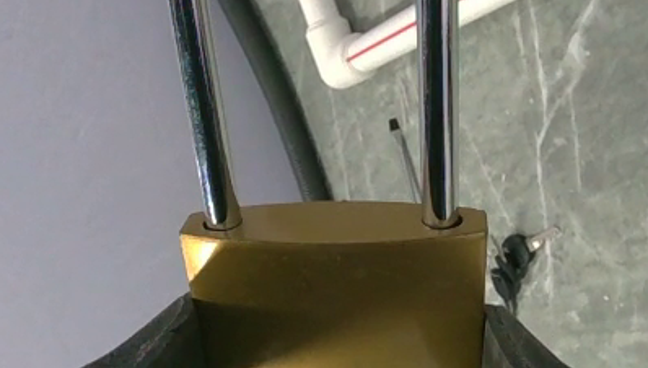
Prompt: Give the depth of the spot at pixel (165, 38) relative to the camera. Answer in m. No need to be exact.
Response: Around 0.71 m

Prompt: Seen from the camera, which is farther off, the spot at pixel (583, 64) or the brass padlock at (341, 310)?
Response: The spot at pixel (583, 64)

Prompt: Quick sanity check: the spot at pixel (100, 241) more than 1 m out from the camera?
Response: No

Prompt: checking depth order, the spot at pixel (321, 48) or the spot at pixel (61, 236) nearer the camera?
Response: The spot at pixel (321, 48)

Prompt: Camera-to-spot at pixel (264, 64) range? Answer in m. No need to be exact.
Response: Around 0.66 m

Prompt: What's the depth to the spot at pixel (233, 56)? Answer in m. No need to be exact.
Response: Around 0.73 m

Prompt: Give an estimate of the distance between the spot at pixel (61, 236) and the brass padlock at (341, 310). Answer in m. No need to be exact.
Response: Around 0.57 m

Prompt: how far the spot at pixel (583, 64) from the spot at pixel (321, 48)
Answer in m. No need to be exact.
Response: Around 0.22 m

